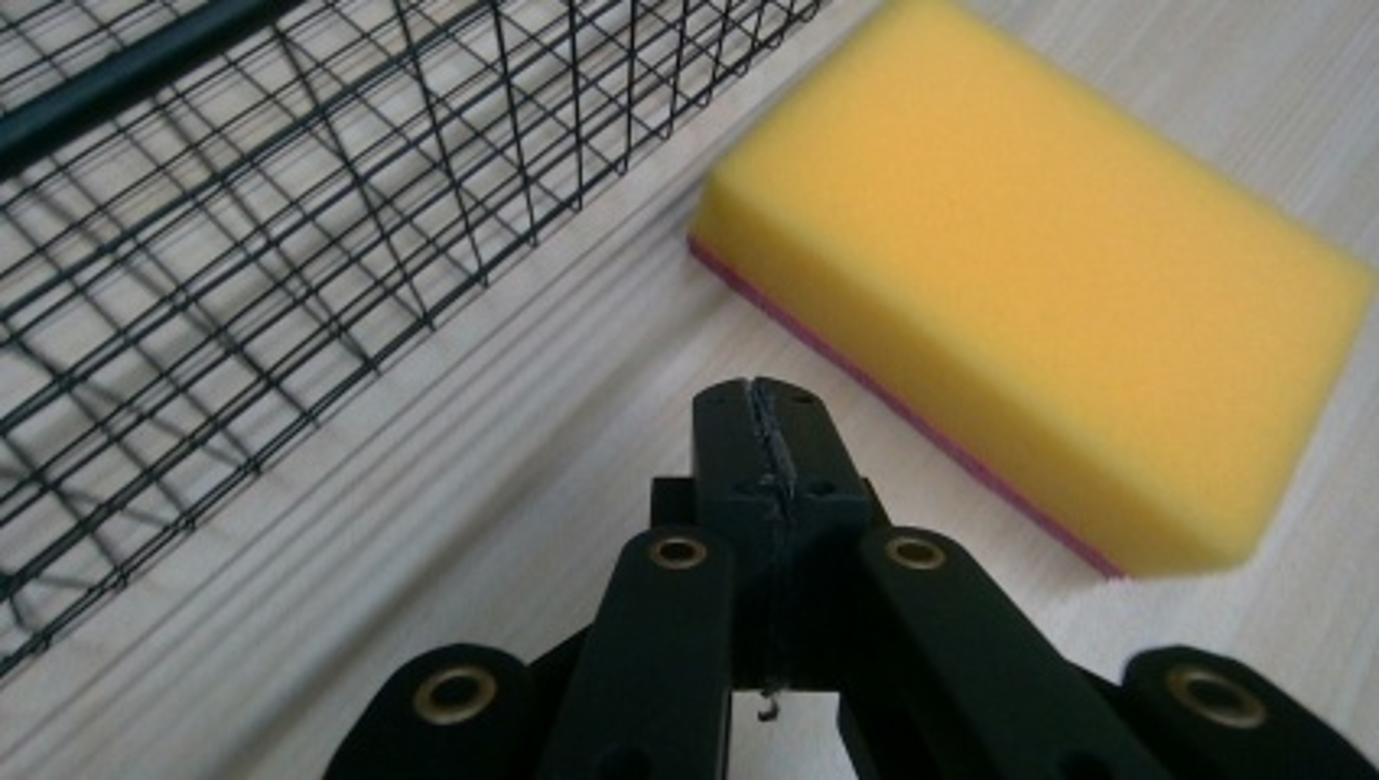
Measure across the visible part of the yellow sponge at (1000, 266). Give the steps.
Physical size ~ 10.7 cm
Opposite edges: (769, 119), (1298, 457)
Size in the image = sqrt((1298 - 769)**2 + (457 - 119)**2) = 628 px
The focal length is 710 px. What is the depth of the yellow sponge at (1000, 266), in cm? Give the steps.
Distance = focal length * physical size / size in the image = 710 * 10.7 / 628 = 12.1 cm
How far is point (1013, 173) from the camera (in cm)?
13.1
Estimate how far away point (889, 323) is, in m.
0.12
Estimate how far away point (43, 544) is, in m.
0.12
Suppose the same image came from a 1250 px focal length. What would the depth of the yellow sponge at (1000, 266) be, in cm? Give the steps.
Distance = focal length * physical size / size in the image = 1250 * 10.7 / 628 = 21.3 cm
